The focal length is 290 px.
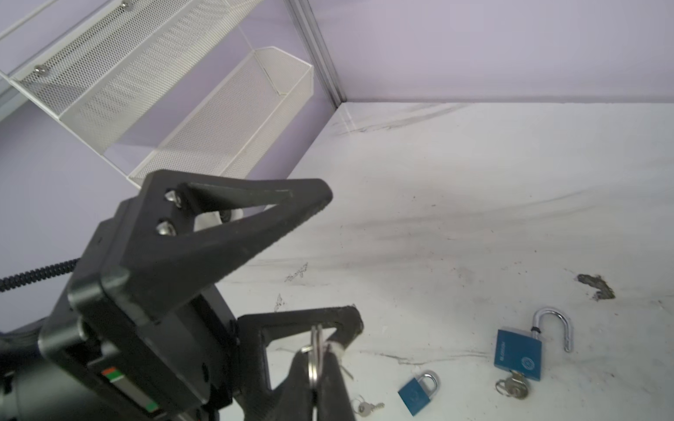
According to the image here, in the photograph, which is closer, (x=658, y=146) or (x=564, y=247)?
(x=564, y=247)

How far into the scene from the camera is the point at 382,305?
0.41m

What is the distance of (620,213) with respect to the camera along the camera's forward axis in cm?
36.6

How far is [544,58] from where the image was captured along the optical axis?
47.9 cm

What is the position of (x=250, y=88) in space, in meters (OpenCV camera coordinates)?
(-0.171, -0.223, 0.553)

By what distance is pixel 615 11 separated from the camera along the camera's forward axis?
398 mm

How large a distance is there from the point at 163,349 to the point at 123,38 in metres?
0.48

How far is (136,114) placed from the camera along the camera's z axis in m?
0.34

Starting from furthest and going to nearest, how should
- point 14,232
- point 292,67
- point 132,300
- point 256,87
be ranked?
point 256,87, point 292,67, point 14,232, point 132,300

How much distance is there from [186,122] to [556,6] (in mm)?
576

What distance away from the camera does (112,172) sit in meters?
0.43

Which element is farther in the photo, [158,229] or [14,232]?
[14,232]

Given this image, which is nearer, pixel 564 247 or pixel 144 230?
pixel 144 230

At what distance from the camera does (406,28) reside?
0.56 meters

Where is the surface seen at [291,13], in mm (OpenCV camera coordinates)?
(-104, -407, 625)

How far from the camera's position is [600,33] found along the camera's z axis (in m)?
0.42

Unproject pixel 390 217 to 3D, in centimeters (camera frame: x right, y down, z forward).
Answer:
(8.4, 1.0, 48.7)

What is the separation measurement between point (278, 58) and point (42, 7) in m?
0.33

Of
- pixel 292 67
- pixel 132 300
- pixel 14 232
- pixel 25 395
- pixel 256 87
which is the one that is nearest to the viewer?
pixel 132 300

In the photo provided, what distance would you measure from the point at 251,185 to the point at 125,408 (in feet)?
0.28

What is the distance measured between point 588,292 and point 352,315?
11.77 inches

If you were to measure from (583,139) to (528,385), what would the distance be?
321mm

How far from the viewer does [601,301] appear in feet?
1.07
